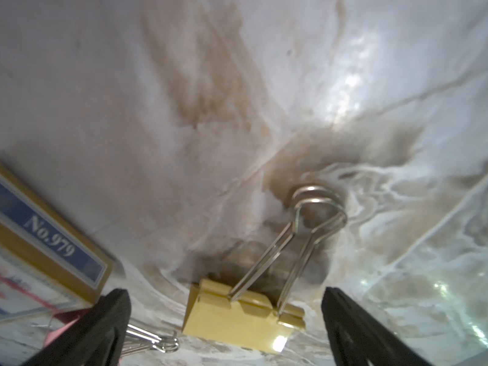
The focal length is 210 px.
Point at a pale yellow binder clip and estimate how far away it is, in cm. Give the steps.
Location: (232, 315)
Edge pixels: (213, 340), (346, 217)
Size in the image = √((346 - 213)² + (340 - 217)²) = 181 px
Physical size ≈ 7.8 cm
Depth = focal length × physical size / size in the image = 210 × 7.8 / 181 = 9.0 cm
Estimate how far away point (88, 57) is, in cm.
5.1
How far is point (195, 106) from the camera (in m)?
0.06
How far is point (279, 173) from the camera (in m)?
0.07
